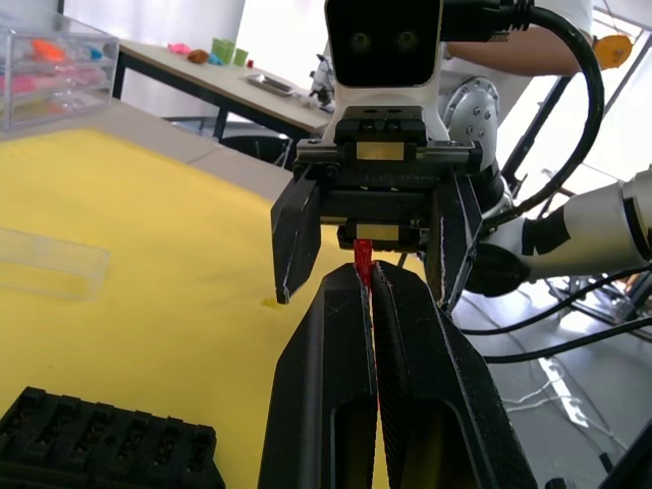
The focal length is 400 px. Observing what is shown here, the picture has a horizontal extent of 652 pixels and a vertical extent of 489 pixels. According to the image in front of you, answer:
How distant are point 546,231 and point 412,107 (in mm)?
226

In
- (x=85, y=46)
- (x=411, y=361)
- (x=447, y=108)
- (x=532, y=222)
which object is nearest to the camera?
(x=411, y=361)

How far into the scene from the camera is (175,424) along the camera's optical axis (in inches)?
7.56

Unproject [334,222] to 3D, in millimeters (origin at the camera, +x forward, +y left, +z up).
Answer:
(176, -5, 7)

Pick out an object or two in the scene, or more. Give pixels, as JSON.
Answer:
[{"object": "clear cover", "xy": [50, 262]}]

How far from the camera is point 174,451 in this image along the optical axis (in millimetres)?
182

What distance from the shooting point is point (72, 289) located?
27.7 cm

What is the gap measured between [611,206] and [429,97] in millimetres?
218

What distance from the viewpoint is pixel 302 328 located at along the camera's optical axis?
71 millimetres

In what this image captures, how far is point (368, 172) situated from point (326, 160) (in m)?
0.02

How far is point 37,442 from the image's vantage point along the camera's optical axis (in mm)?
163

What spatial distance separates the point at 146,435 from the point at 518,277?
30.4cm

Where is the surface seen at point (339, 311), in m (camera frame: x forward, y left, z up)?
(0.072, -0.003, -0.013)

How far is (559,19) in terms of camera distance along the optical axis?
0.14 m

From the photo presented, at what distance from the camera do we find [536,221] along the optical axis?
339mm

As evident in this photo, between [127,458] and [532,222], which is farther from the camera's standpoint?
[532,222]

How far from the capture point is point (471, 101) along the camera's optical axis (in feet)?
0.85

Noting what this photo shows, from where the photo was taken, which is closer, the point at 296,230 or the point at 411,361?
the point at 411,361
